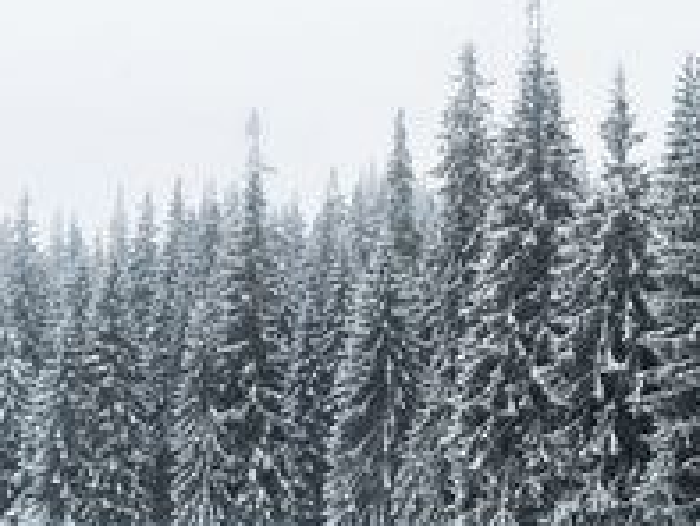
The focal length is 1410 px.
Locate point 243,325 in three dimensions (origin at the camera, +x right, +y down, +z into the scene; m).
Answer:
(-3.99, 2.33, 52.67)

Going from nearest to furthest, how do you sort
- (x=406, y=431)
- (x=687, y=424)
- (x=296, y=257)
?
(x=687, y=424) < (x=406, y=431) < (x=296, y=257)

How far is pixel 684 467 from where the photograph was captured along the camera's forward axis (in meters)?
31.5

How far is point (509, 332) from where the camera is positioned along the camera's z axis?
38.0 metres

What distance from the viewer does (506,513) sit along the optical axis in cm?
3722

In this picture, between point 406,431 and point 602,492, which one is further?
point 406,431

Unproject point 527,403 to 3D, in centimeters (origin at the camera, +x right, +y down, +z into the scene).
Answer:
(471, 373, 3742)

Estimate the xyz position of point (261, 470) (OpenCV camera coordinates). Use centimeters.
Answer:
(-326, 762, 5162)

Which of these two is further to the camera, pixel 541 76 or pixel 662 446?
pixel 541 76

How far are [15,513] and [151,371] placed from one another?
8.06m

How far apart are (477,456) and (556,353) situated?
3790mm

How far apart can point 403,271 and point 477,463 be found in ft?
46.2

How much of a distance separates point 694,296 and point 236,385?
23.4 meters

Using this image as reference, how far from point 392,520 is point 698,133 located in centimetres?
1888

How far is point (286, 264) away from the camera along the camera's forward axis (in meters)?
72.5

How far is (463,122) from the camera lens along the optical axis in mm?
46277

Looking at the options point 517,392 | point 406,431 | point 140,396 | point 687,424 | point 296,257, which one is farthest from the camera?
point 296,257

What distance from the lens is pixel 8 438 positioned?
59.0 m

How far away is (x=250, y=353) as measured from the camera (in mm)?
52478

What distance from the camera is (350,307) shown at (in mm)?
53028

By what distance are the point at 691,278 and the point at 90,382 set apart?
30.9 meters

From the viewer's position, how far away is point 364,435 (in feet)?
154

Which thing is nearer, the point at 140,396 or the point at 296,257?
the point at 140,396
